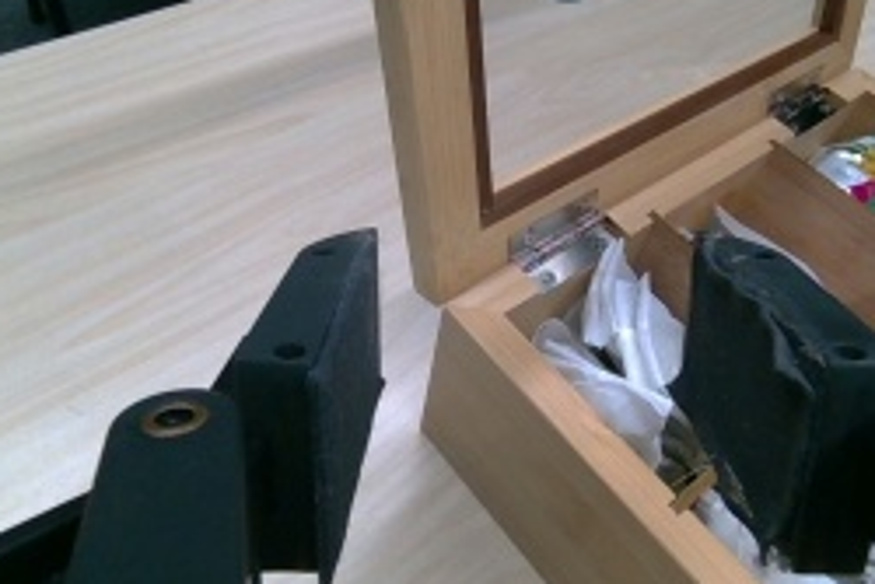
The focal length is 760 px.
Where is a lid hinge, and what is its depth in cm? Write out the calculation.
Position in the image: (558, 246)
Edge pixels: (549, 219), (578, 271)
Span in the image = sqrt((578 - 549)^2 + (271 - 219)^2) = 60 px
True span: about 1.8 cm
Distance from the camera = focal length * true span / span in the image = 760 * 1.8 / 60 = 22.8 cm
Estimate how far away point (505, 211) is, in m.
0.219
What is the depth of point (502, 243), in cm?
22.3
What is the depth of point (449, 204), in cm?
20.2
